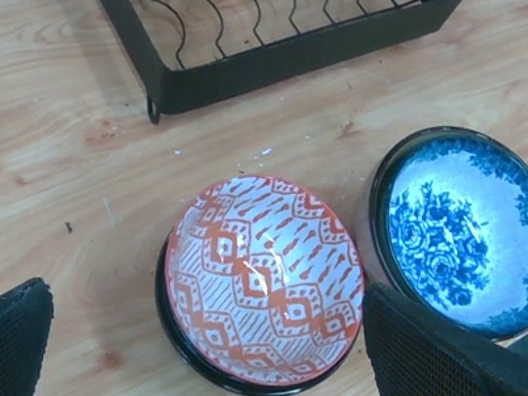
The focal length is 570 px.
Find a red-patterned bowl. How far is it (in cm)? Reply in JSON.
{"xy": [261, 274], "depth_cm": 35.8}
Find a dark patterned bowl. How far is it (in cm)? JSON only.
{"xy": [461, 224], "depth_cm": 37.5}
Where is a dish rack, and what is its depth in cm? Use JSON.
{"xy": [245, 5], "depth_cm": 50.0}
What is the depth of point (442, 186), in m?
0.370
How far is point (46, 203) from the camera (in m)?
0.396
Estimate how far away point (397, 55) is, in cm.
50.8
